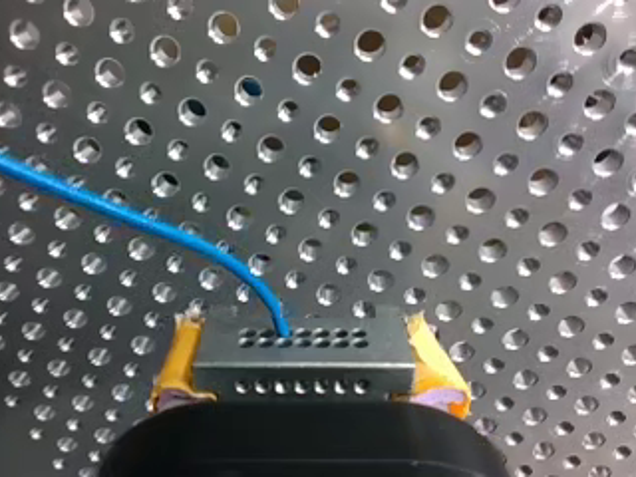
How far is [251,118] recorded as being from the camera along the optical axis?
0.642ft

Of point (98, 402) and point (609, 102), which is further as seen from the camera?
point (98, 402)

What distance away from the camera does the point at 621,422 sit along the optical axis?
24.6cm

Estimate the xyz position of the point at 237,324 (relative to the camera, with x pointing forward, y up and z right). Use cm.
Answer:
(11.9, -1.7, -1.6)

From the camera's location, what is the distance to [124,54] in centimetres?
18.8

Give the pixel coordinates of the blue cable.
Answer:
(80, 199)

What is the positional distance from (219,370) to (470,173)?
124 mm

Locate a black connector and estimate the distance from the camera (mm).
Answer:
[305,362], 108 mm

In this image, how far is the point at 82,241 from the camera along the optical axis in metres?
0.219

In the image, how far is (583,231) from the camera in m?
0.208

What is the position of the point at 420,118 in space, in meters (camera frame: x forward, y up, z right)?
(0.193, 0.038, 0.032)

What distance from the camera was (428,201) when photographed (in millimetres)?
206

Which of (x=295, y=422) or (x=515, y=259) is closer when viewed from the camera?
(x=295, y=422)

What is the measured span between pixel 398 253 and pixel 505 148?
51mm

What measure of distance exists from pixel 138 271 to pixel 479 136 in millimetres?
131

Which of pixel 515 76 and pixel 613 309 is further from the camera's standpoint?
pixel 613 309

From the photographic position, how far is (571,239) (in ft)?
0.689

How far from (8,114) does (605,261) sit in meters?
0.211

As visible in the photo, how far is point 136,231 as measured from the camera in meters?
0.216
